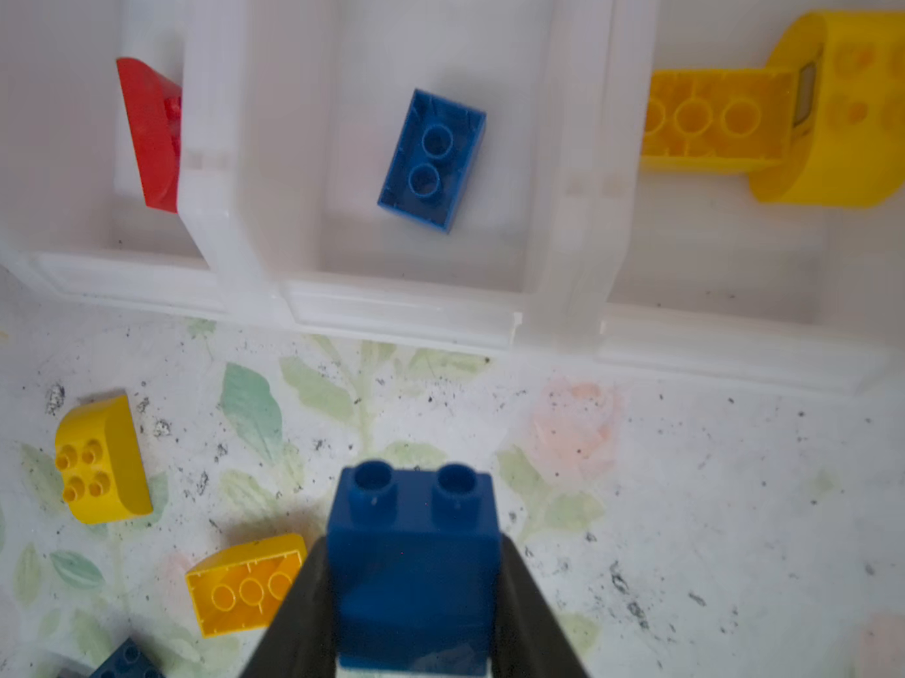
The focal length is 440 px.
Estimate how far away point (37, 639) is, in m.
0.264
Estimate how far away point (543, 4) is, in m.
0.194
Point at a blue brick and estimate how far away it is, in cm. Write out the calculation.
Location: (414, 524)
Edges: (329, 564), (498, 571)
Size in the image = sqrt((498 - 329)^2 + (571 - 564)^2) = 169 px
Actual size: about 3.0 cm
Distance = focal length * actual size / size in the image = 440 * 3.0 / 169 = 7.8 cm
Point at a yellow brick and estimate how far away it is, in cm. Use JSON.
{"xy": [96, 442], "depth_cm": 22.7}
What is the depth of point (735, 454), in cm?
19.2
